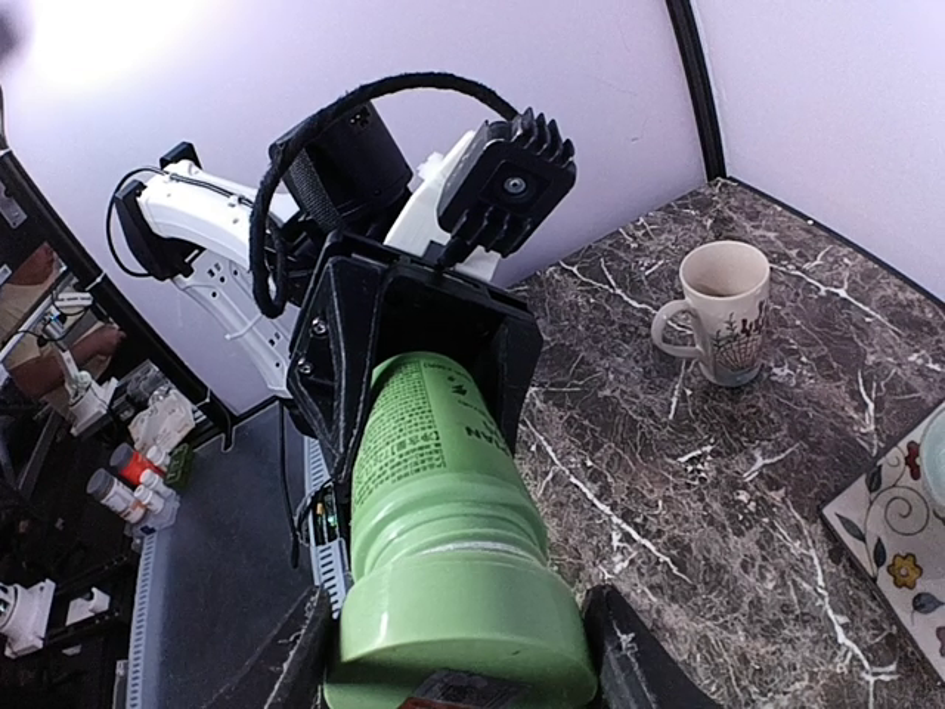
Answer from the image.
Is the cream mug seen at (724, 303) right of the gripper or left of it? right
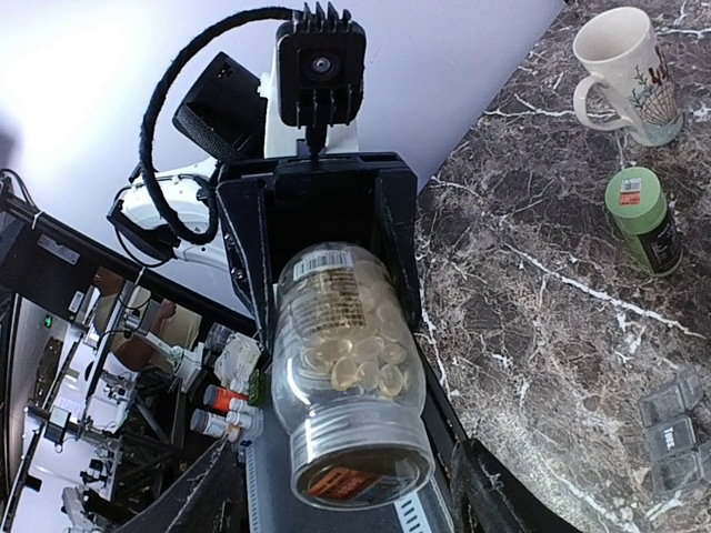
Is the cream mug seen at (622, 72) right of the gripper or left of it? right
